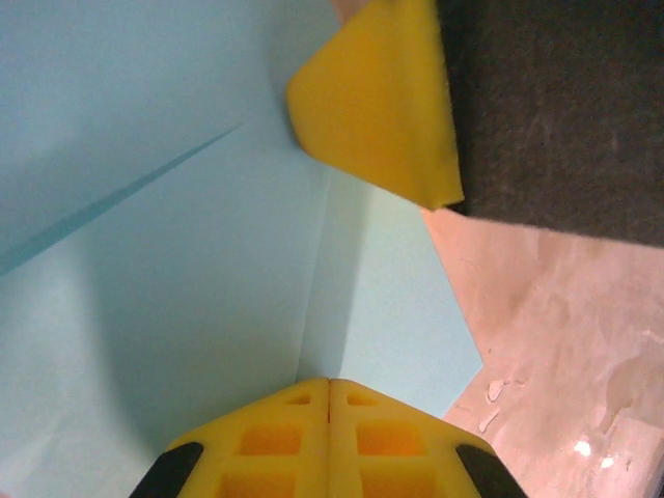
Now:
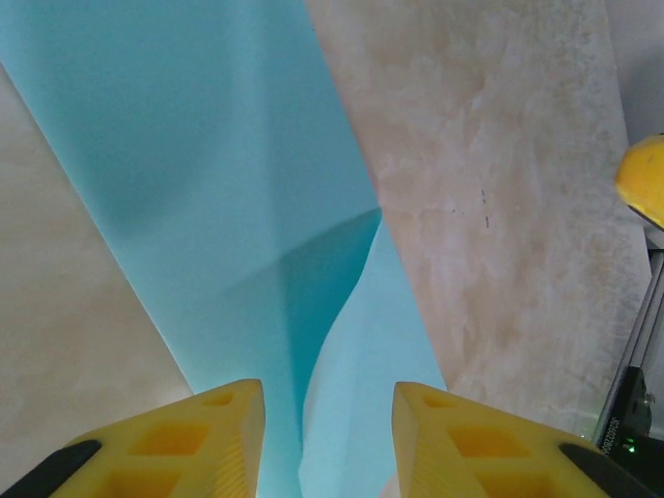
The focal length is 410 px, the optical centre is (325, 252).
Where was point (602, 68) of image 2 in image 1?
out of view
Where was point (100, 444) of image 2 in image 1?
on the gripper
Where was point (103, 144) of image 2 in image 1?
out of view
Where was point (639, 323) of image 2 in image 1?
out of view
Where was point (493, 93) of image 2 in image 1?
out of view
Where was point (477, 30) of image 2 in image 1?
out of view
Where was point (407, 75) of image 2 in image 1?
out of view
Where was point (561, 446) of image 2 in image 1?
on the gripper
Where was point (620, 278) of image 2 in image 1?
out of view
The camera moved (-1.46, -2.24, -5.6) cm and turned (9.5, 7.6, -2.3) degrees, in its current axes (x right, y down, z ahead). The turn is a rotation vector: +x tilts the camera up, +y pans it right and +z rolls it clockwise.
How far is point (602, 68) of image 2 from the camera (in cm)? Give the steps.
Same point in image 1: out of view, so can't triangulate
Estimated depth ≈ 38.1 cm
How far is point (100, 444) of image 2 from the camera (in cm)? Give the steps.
Same point in image 1: it moves with the camera, so can't triangulate
Estimated depth ≈ 6.5 cm
